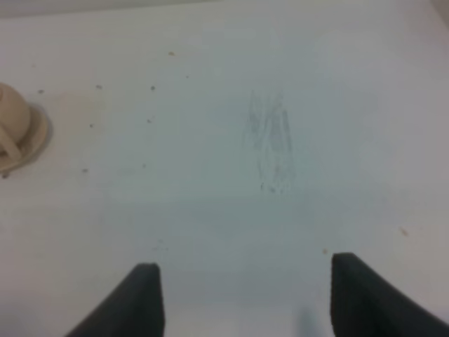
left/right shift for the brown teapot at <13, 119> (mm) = left 188
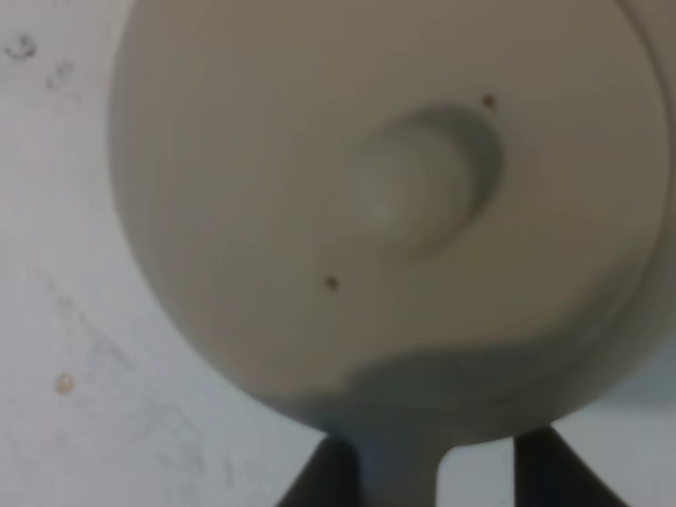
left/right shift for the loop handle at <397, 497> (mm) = left 4
